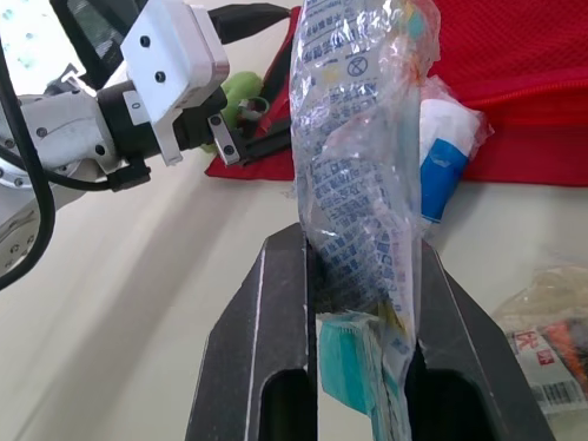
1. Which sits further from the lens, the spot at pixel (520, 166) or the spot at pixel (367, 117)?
the spot at pixel (520, 166)
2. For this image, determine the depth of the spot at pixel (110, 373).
0.285 m
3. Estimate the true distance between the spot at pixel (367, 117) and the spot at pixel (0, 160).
0.239 m
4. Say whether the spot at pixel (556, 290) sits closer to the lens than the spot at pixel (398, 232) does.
no
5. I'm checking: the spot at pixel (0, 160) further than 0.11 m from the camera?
yes
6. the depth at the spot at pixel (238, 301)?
0.071 m
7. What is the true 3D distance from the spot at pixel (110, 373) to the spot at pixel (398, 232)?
0.271 m
